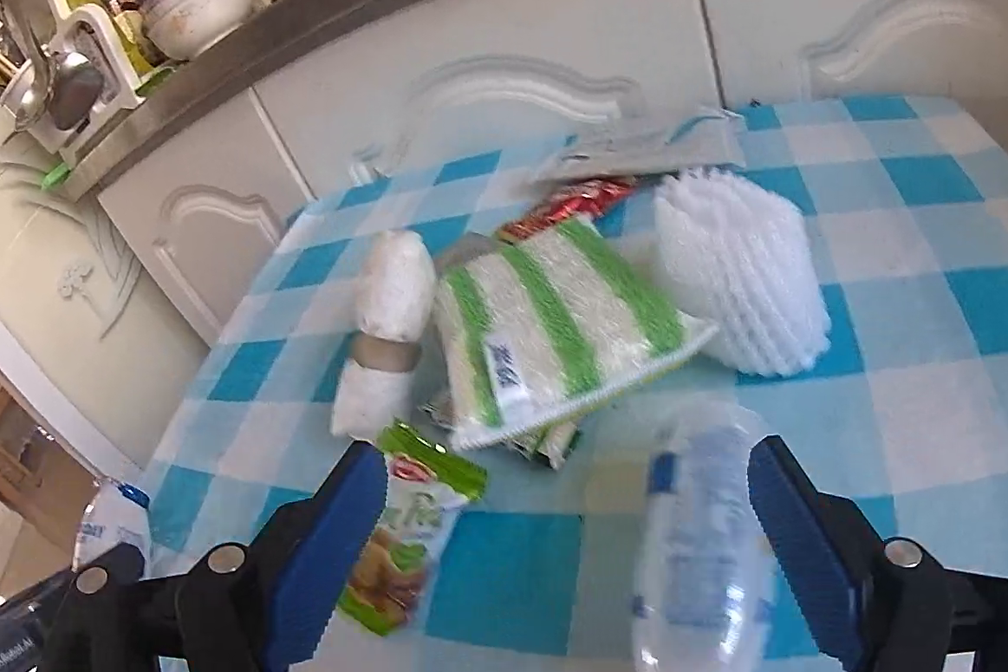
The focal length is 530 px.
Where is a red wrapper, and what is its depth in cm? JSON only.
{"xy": [595, 194], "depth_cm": 31.5}
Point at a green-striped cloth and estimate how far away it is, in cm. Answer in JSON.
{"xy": [547, 323], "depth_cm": 19.9}
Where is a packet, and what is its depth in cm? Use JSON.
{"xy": [431, 484], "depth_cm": 19.1}
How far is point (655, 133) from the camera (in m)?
0.349
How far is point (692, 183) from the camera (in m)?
0.218
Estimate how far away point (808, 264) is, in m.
0.188
